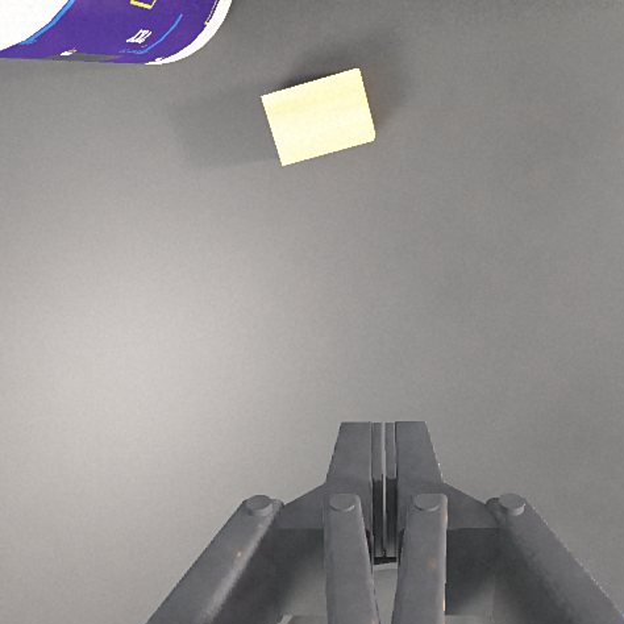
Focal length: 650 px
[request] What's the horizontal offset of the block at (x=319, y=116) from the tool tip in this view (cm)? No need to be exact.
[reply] 2 centimetres to the left
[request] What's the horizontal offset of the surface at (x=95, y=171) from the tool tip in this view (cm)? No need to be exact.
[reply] 11 centimetres to the left
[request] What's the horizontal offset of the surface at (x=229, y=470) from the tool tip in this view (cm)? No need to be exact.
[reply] 7 centimetres to the left
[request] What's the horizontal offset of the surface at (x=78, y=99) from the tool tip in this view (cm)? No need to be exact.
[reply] 11 centimetres to the left
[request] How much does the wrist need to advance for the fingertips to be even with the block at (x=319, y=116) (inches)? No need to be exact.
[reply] 4 inches
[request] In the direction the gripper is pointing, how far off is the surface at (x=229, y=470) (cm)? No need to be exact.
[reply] 11 centimetres
